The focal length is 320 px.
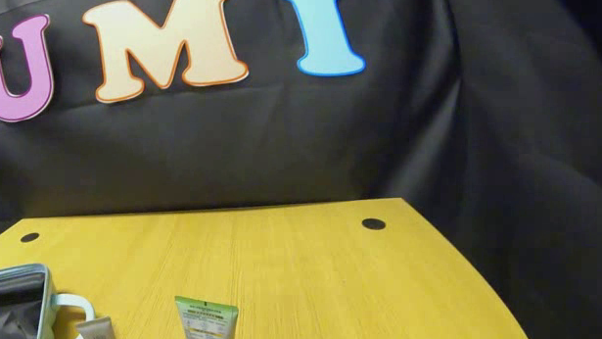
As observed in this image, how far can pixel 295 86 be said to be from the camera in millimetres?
749

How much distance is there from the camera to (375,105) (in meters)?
0.801

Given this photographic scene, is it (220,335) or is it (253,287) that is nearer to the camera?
(220,335)

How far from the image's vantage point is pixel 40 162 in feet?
2.034

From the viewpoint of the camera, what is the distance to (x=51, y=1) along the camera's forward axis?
1.752ft

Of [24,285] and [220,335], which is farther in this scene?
[24,285]

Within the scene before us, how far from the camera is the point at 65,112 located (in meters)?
0.612

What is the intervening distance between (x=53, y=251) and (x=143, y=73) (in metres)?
0.529

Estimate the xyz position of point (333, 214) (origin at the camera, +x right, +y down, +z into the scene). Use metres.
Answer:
(0.083, 0.120, 0.773)

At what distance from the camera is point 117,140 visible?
669 millimetres

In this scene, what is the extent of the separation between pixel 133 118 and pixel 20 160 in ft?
1.219

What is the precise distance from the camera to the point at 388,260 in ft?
1.853

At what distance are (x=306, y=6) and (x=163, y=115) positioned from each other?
490mm

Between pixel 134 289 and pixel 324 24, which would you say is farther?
pixel 324 24

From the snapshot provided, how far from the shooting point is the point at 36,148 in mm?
609

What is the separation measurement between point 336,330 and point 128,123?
66.7 cm

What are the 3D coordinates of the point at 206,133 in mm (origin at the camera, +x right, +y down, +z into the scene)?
(-221, -100, 723)
